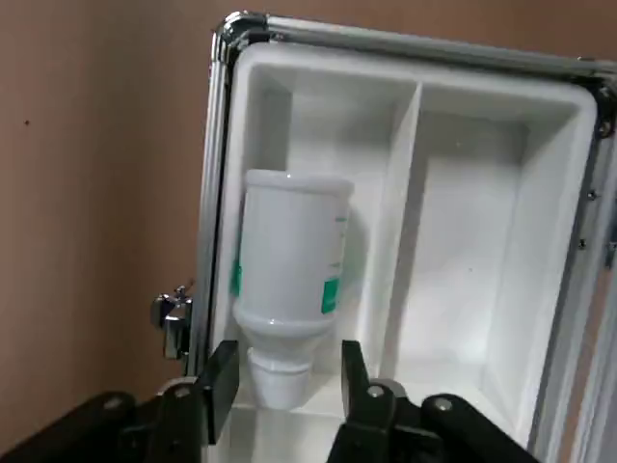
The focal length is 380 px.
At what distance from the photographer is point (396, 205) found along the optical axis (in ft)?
0.53

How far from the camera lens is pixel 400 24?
246 millimetres

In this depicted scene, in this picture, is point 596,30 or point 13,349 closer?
point 596,30

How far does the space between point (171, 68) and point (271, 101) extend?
118 millimetres

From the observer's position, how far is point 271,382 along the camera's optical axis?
156 mm

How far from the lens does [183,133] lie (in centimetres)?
25.3

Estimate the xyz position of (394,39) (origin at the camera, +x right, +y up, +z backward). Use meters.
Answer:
(0.031, 0.072, -0.136)

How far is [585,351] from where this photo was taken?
15.1 centimetres

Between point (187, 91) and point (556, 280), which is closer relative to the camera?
point (556, 280)

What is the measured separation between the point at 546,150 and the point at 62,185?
11.44 inches

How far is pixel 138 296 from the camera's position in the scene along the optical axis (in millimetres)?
267

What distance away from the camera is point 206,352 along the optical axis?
0.15 m

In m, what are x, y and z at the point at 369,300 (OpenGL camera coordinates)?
(0.029, -0.031, -0.184)

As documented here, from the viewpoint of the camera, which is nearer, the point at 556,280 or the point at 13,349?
the point at 556,280

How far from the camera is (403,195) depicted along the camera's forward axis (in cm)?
15.4

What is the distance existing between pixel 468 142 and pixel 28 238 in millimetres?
289

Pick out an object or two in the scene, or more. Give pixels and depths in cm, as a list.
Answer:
- peroxide (288, 266): 14.3 cm

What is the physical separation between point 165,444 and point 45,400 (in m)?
0.27
